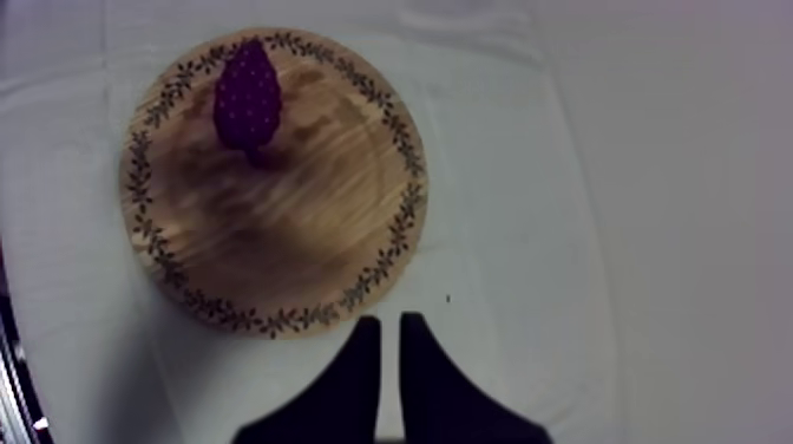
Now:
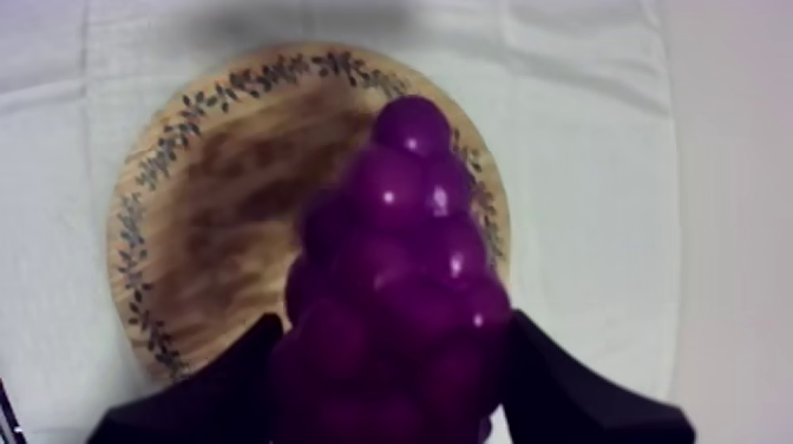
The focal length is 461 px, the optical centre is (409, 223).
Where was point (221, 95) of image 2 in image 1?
[204, 62]
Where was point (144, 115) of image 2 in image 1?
[149, 78]
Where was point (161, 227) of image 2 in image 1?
[161, 153]
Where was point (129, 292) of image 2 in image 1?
[135, 205]
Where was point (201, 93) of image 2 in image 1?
[190, 62]
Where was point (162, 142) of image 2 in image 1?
[164, 94]
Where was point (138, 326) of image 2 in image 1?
[141, 234]
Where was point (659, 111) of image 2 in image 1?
[534, 63]
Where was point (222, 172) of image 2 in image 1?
[207, 115]
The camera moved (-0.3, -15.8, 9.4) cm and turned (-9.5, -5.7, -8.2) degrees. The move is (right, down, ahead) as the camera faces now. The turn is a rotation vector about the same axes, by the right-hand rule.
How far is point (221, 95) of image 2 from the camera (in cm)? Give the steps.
In image 1: (204, 62)
Lens distortion: too large to triangulate
Depth ≈ 28.6 cm
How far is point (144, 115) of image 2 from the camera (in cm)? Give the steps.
In image 1: (149, 78)
Lens distortion: too large to triangulate
Depth ≈ 27.3 cm
